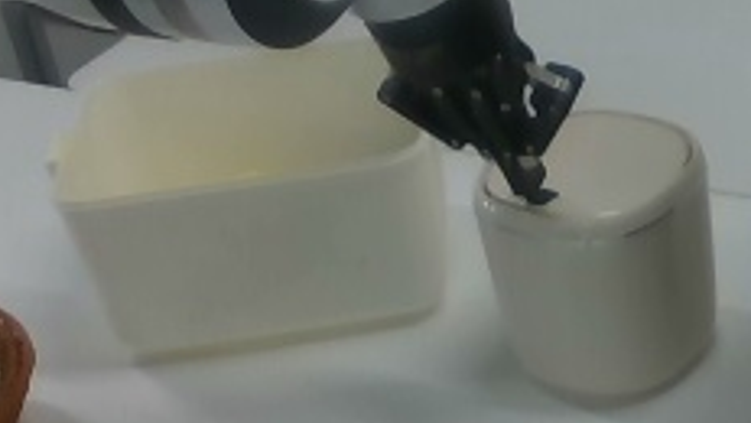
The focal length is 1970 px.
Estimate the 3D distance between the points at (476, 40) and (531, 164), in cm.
12.0
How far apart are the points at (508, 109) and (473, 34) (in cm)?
7.0
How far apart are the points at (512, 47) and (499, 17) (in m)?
0.021
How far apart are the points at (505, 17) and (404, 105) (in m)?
0.102
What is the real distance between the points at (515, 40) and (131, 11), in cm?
22.6
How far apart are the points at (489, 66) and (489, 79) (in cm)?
1.1
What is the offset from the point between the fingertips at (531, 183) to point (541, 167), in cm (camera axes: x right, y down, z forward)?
0.7, -0.8, -1.8
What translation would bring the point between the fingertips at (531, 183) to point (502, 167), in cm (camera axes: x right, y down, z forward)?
-1.6, -0.8, -2.4
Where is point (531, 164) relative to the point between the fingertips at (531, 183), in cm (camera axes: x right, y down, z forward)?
0.2, -1.0, -2.9
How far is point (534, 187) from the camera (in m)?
1.157
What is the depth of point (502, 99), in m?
1.087
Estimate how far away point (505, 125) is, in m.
1.104
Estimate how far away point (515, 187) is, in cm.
115.7
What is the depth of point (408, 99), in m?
1.118
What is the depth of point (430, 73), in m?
1.044
